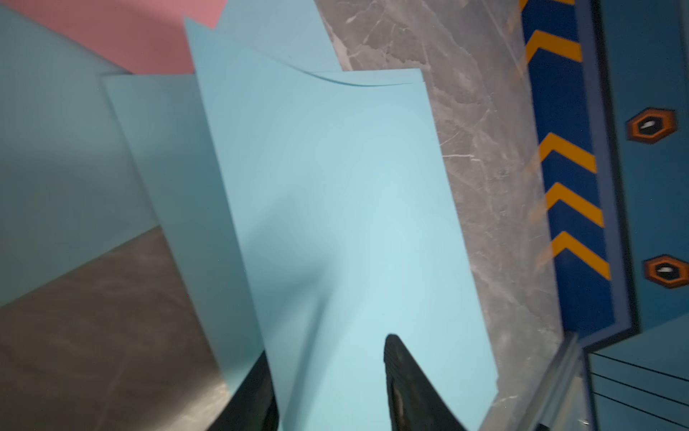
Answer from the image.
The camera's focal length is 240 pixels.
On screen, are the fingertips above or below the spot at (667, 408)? above
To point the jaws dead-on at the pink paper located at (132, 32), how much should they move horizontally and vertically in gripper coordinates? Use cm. left: 8.1 centimeters, up: 10.4 centimeters
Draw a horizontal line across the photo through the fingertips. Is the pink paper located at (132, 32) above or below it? above
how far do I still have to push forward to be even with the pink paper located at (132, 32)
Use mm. 54 millimeters
